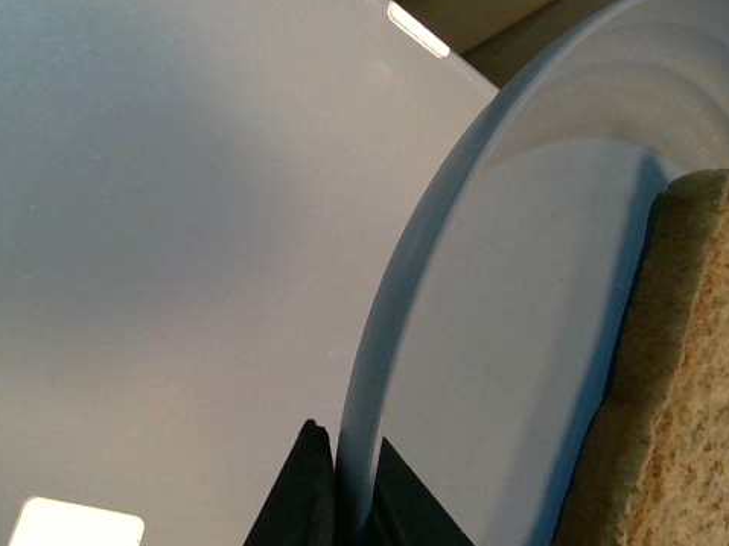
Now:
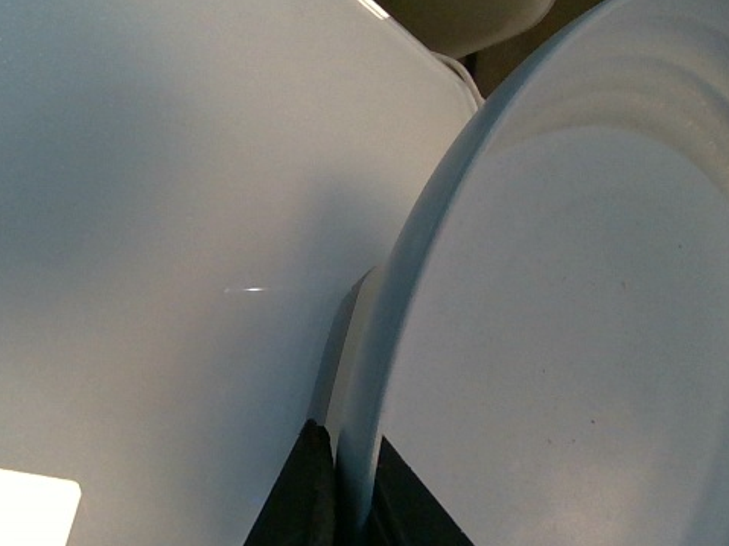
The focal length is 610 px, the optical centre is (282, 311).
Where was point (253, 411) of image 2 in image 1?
hidden
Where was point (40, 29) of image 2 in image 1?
[206, 133]
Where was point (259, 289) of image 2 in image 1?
hidden
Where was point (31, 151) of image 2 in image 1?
[198, 246]
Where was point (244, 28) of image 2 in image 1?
[376, 117]
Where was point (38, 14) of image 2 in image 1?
[205, 119]
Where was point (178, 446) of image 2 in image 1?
hidden
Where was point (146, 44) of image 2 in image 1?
[294, 140]
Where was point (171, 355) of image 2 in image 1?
hidden
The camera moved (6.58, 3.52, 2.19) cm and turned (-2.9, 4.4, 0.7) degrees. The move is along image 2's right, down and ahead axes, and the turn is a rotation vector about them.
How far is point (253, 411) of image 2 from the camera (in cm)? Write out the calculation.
Match in image 1: hidden, so can't triangulate
Depth ≈ 44.5 cm
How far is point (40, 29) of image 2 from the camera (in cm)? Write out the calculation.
Match in image 1: (206, 133)
Lens distortion: small
Without the rotation = (206, 133) rotated by (2.9, -4.4, -0.7) degrees = (154, 98)
Shift in x = 154 − 40 = 114 px
Pixels from centre = 154 − 282 = -128 px
Depth = (focal length × move right − pixels from centre × move ahead) ÷ shift = (610 × 6.58 − (-128) × 2.19) ÷ 114 = (4013.8 − (-280.32)) ÷ 114 = 4294.12 ÷ 114 = 37.7 cm
